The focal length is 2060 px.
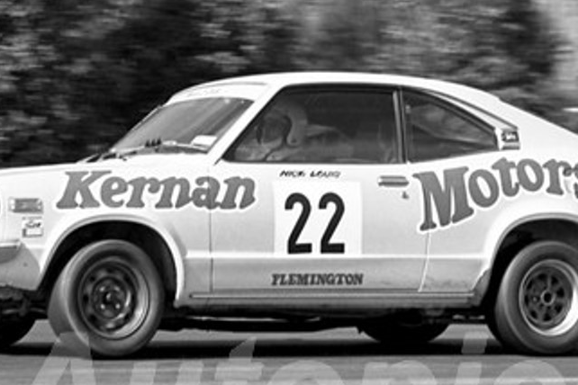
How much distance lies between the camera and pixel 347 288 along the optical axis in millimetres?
10862

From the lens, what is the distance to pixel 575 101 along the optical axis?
23660 millimetres

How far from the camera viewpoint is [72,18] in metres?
21.7

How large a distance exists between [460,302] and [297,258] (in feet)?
3.28

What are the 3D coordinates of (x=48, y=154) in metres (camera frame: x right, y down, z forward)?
(-2.49, -0.40, 21.26)

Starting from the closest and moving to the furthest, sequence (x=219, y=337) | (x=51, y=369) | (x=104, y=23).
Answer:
(x=51, y=369) → (x=219, y=337) → (x=104, y=23)

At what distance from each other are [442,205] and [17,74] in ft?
35.1

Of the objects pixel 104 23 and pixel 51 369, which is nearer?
pixel 51 369

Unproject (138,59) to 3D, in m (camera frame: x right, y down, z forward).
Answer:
(-1.64, -1.44, 22.33)

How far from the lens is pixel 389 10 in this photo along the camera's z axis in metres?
23.5

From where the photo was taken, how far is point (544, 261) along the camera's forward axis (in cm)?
1123

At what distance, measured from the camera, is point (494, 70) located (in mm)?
22938

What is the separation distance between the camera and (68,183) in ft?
34.3

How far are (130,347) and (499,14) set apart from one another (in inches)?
533

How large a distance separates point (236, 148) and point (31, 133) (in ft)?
34.4

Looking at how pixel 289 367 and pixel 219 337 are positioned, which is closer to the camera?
pixel 289 367

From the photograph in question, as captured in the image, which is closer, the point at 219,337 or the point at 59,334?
the point at 59,334

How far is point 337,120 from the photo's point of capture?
11146 millimetres

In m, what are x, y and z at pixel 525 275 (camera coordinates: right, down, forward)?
(1.28, 0.45, 11.18)

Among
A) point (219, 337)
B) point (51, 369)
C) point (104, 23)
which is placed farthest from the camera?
point (104, 23)

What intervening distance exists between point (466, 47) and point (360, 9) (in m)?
1.45

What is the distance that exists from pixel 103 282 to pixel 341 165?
1472 mm

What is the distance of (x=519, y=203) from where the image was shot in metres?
11.2
